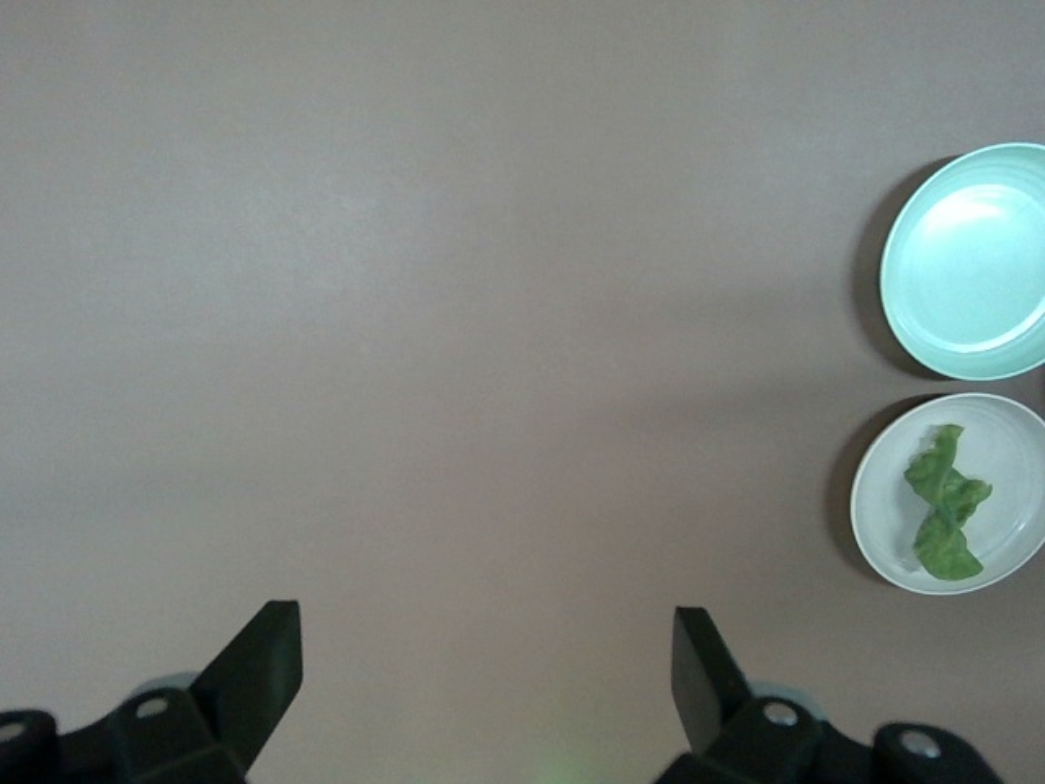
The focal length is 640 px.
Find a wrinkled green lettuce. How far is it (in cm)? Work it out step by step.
Location: (941, 547)
Edge pixels: (941, 427), (961, 579)
Size in pixels = √((961 - 941)² + (579 - 427)²) = 153 px
Real size ≈ 14.2 cm
Depth = focal length · real size / size in pixels = 640 · 14.2 / 153 = 59.4 cm
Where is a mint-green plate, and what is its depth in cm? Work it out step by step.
Location: (964, 260)
Edge pixels: (962, 157), (962, 378)
Size in pixels = 378 - 157 = 221 px
Real size ≈ 18.8 cm
Depth = focal length · real size / size in pixels = 640 · 18.8 / 221 = 54.4 cm
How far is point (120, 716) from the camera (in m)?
0.103
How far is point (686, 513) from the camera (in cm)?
60.8
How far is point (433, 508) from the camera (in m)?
0.604
